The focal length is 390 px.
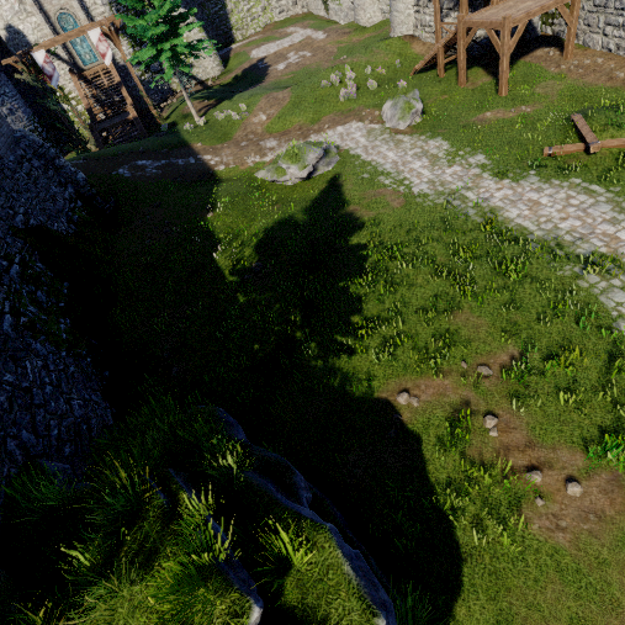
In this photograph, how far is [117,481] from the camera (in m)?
5.47

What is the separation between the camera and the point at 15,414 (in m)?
7.66

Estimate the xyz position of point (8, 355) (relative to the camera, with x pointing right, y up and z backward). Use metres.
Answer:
(-6.40, -0.90, -8.43)

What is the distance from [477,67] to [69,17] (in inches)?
1281

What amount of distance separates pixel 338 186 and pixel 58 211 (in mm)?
11290

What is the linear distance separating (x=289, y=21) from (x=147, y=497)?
54.2m

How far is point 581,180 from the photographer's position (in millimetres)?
13345

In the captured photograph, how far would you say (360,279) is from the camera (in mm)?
13047

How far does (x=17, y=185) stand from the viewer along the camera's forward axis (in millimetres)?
13399

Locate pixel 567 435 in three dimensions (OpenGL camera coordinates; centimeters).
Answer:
(519, -250, -797)

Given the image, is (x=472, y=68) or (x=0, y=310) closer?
(x=0, y=310)

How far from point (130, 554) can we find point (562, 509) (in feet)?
23.6

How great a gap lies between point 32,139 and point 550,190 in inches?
786

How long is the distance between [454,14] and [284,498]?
28.8 metres

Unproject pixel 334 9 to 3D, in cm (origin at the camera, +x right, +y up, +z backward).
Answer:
(247, 3290, -4223)

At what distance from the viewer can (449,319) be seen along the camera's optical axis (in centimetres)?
1084

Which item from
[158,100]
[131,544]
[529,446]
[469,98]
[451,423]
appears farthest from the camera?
[158,100]

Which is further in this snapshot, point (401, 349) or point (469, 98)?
point (469, 98)

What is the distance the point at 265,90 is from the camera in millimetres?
29669

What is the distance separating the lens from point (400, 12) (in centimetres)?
2781

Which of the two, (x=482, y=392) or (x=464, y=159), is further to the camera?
(x=464, y=159)

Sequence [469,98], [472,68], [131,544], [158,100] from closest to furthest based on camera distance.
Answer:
[131,544] → [469,98] → [472,68] → [158,100]

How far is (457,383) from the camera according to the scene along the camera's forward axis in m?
9.44
